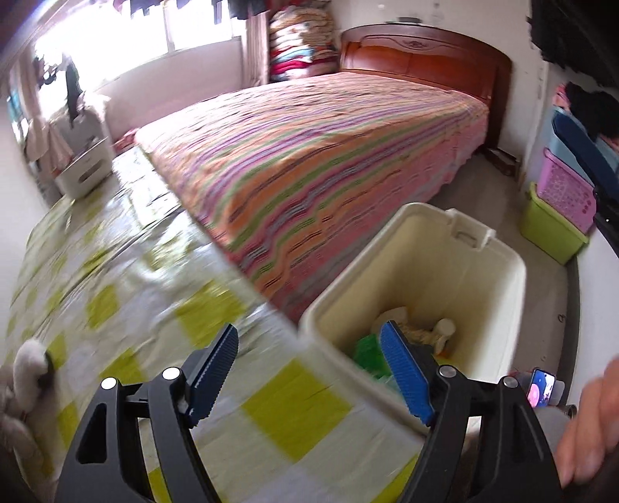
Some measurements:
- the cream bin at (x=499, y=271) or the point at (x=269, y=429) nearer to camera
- the point at (x=269, y=429)
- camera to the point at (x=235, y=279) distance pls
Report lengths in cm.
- I'd say 21.2 centimeters.
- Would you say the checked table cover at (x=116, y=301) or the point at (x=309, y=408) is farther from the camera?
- The checked table cover at (x=116, y=301) is the farther one.
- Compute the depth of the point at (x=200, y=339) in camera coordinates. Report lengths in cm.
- The camera is 17.1 centimeters from the point at (x=200, y=339).
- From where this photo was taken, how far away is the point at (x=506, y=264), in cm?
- About 20.3 centimeters.
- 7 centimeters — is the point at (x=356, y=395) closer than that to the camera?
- Nope
